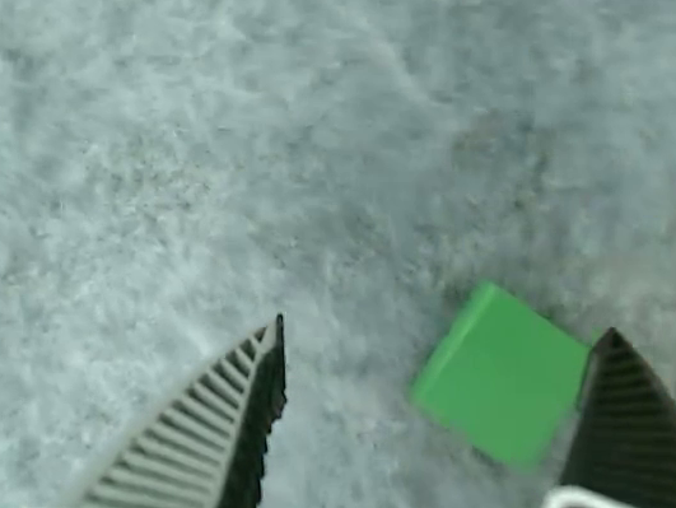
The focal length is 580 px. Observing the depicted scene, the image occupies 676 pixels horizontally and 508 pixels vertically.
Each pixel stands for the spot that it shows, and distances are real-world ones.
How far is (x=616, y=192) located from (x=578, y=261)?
1.8 cm

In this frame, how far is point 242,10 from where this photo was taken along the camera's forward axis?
0.127 metres

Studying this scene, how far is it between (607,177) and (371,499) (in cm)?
9.6

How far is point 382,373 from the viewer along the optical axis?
138mm

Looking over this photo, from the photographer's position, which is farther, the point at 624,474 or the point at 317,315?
the point at 317,315

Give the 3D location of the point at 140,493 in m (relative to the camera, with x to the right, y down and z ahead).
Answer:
(-0.026, 0.032, 0.078)

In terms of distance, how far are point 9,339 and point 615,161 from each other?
0.145 m

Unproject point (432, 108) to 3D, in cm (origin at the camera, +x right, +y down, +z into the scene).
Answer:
(2.1, -3.3, 13.1)

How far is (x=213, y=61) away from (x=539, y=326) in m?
0.093

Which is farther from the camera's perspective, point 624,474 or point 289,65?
point 289,65

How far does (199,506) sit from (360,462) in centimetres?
7.3

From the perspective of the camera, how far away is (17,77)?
4.90 inches

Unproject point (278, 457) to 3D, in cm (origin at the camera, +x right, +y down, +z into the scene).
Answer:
(-1.5, 4.9, 14.1)

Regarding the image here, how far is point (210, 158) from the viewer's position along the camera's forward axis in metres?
0.130

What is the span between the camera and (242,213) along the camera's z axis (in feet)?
0.431

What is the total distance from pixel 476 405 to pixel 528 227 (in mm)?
43

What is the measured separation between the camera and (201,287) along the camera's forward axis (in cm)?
13.3

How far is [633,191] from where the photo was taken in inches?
5.35

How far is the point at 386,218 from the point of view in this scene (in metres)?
0.133

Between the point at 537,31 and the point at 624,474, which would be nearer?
the point at 624,474

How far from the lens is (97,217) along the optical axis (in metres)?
0.129
